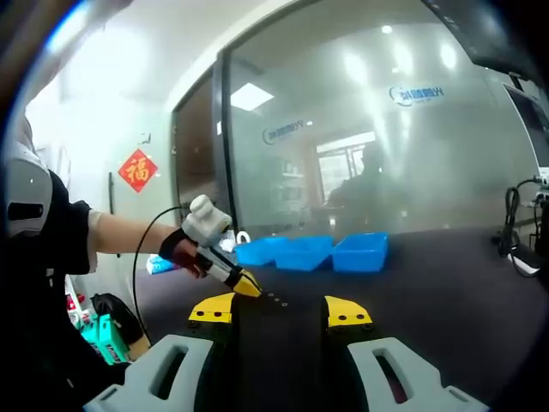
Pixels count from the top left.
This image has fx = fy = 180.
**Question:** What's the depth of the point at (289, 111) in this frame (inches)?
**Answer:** 30.7 inches

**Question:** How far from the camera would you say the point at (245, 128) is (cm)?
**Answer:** 95.1 centimetres

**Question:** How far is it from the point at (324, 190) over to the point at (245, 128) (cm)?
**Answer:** 58.8 centimetres

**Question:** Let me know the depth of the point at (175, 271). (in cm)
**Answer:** 52.9 centimetres

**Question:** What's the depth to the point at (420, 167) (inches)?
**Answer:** 20.1 inches

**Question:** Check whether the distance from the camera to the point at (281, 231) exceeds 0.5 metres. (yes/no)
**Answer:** Yes

